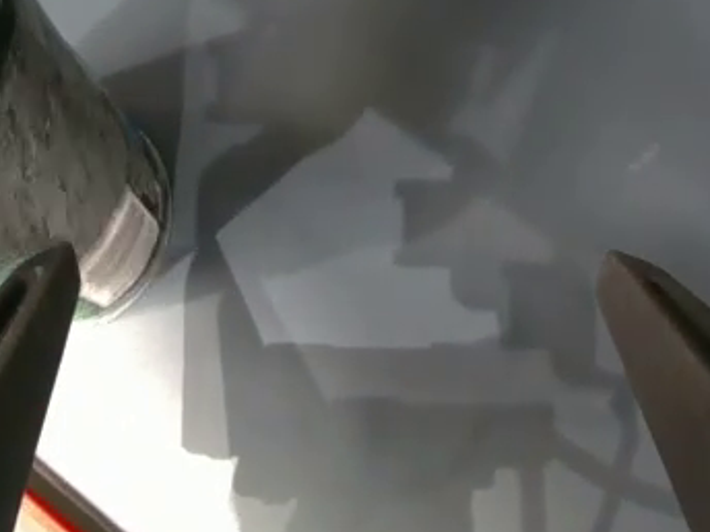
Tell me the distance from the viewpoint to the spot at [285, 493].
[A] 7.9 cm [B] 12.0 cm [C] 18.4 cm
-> C
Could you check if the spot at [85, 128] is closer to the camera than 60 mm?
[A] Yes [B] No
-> B
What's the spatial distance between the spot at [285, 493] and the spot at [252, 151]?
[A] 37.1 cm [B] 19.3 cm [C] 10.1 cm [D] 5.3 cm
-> C
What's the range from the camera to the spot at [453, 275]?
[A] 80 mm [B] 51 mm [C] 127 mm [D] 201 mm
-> D
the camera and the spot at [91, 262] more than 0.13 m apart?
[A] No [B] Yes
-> B
